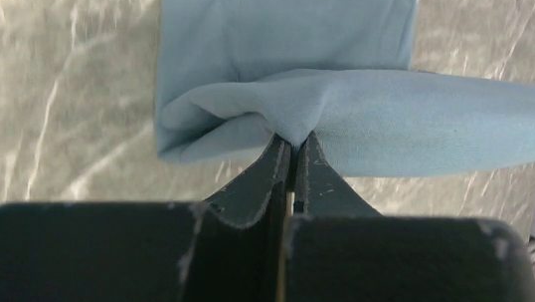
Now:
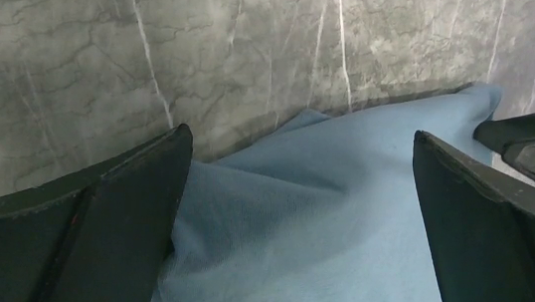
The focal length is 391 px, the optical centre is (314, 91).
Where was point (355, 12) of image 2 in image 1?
out of view
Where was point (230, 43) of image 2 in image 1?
out of view
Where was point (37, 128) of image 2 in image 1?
out of view
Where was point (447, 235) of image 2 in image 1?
on the gripper
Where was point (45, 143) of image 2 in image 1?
out of view
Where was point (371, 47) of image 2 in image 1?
out of view
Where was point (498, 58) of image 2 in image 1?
out of view
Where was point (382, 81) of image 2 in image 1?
out of view
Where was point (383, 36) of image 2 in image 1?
out of view
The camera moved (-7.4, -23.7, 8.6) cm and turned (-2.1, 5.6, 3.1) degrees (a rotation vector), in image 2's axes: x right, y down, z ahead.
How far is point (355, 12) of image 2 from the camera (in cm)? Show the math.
Same point in image 1: out of view, so can't triangulate
Estimated depth ≈ 20.8 cm
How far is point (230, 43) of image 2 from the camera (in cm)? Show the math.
Same point in image 1: out of view, so can't triangulate
Estimated depth ≈ 16.0 cm
